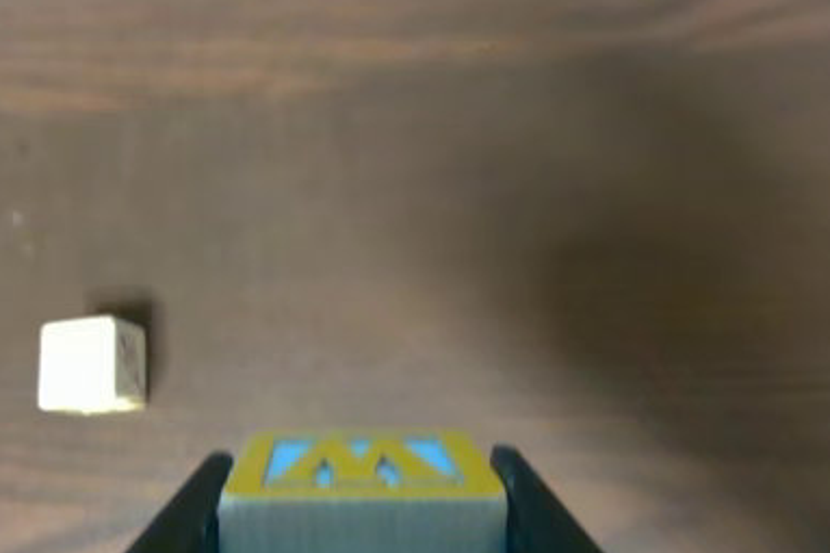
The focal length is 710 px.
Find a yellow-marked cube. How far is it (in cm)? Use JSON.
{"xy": [362, 510], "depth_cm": 7.5}
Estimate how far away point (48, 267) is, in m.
0.312
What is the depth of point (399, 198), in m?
0.296
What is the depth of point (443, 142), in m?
0.300
